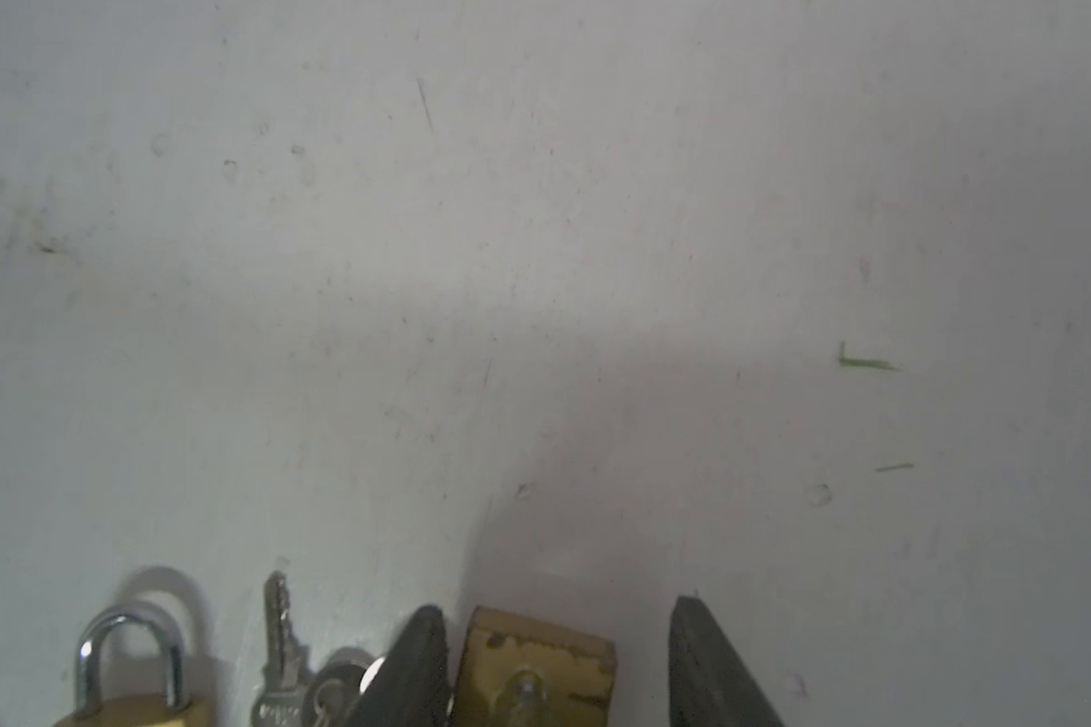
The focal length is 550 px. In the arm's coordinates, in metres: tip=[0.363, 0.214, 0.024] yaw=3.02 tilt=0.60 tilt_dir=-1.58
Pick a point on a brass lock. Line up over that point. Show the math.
Brass lock: pixel (536, 700)
Spot straight below the gripper: (542, 649)
Offset right in the image ≈ -0.001 m
Offset up in the image ≈ -0.007 m
Image right, in the arm's axes = (cos(yaw), sin(yaw)) = (cos(3.02), sin(3.02)) = (-0.993, 0.121)
Image up, in the arm's axes = (-sin(yaw), cos(yaw)) = (-0.121, -0.993)
Move = offset right × image right + offset up × image up = -0.001 × (-0.993, 0.121) + (-0.007) × (-0.121, -0.993) = (0.002, 0.007) m
Goal = tip + move = (0.363, 0.214) + (0.002, 0.007) = (0.365, 0.221) m
Length of the move = √(0.002² + 0.007²) = 0.007 m
Lined up before the move (within 0.02 m)? 0.007 < 0.02, so yes
